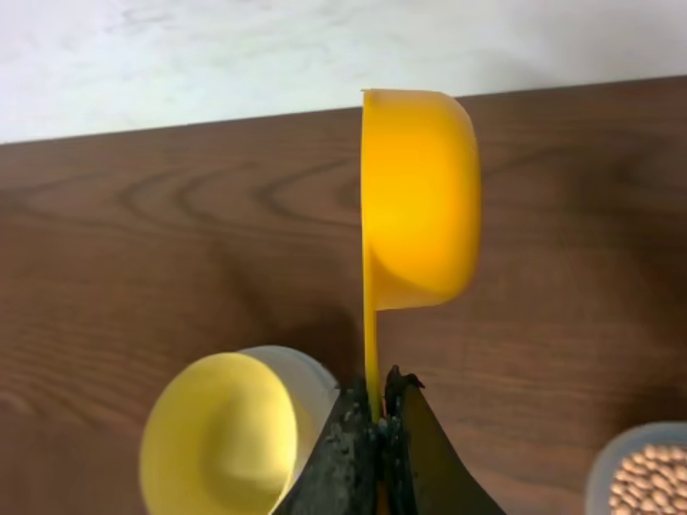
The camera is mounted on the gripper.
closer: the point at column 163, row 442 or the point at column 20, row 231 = point at column 163, row 442
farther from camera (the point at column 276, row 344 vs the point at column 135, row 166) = point at column 135, row 166
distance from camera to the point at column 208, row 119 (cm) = 56.0
